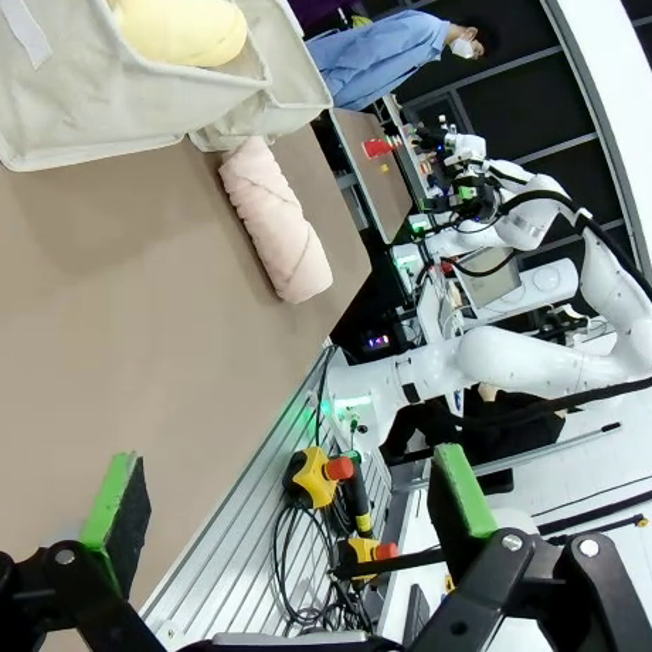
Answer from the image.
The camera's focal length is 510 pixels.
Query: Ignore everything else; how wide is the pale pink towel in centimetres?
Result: 7.2 cm
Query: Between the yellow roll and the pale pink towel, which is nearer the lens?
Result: the yellow roll
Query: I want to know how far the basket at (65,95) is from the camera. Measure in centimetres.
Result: 30.5 cm
